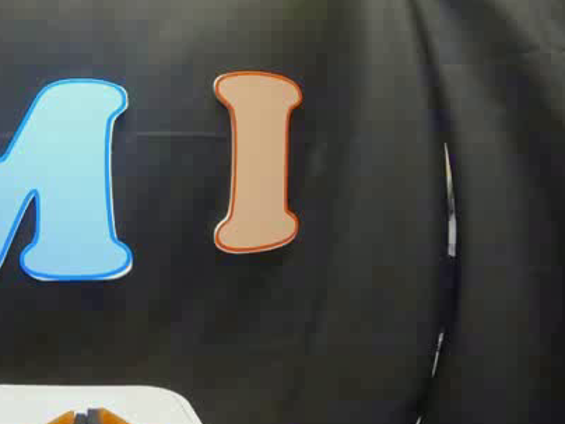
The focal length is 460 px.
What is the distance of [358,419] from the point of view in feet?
2.390

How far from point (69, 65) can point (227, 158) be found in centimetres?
27.5

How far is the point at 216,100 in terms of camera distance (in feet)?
2.121

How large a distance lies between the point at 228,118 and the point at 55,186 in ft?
0.922

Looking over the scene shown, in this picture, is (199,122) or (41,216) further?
(199,122)

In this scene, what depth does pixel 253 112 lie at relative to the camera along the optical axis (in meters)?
0.674

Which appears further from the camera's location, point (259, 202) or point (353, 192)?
point (353, 192)

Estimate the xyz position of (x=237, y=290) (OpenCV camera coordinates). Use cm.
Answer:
(-6.6, 13.4, 67.3)

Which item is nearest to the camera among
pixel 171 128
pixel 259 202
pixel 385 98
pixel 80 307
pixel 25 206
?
pixel 25 206

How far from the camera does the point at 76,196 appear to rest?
0.530 meters

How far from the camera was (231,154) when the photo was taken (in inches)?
25.89

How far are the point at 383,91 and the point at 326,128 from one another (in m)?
0.137

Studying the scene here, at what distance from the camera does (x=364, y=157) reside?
765mm

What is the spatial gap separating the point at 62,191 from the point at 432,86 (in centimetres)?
64.0

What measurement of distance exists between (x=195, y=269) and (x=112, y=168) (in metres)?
0.202

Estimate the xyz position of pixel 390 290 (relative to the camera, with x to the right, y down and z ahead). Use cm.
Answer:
(19.2, 14.1, 73.5)

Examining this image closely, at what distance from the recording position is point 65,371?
1.772ft

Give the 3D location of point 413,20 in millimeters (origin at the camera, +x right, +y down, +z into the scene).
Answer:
(289, -388, 755)

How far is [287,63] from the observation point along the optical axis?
71.6 cm

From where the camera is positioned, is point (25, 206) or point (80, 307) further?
point (80, 307)

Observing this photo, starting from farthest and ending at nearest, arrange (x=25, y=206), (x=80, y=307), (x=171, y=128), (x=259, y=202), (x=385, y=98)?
(x=385, y=98)
(x=259, y=202)
(x=171, y=128)
(x=80, y=307)
(x=25, y=206)

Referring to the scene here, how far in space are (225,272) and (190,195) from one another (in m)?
0.141

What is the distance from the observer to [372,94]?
768 millimetres
